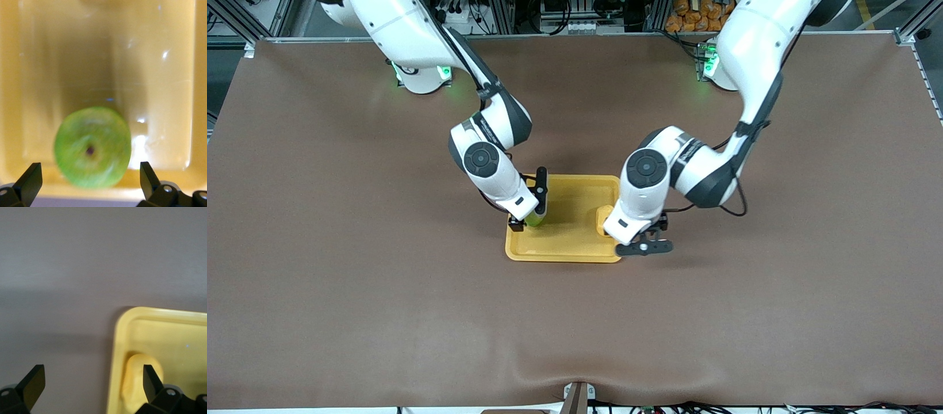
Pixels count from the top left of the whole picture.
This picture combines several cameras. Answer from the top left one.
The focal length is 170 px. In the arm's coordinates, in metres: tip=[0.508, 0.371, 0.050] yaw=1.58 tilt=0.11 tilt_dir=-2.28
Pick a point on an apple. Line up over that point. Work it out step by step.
Apple: pixel (92, 147)
Where the gripper would land: (90, 164)
Offset right in the picture ≈ 0.004 m
Offset up in the picture ≈ 0.023 m
Picture right, in the arm's axes = (cos(yaw), sin(yaw)) = (cos(1.58), sin(1.58)) = (-0.009, 1.000)
Picture up, in the arm's axes = (-sin(yaw), cos(yaw)) = (-1.000, -0.009)
Move = offset right × picture right + offset up × picture up = 0.004 × (-0.009, 1.000) + 0.023 × (-1.000, -0.009) = (-0.023, 0.004) m
Goal = tip + move = (0.508, 0.371) + (-0.023, 0.004) = (0.485, 0.375) m
Distance to move = √((-0.023)² + 0.004²) = 0.023 m
Already lined up (within 0.02 m)? 0.023 ≥ 0.02, so no
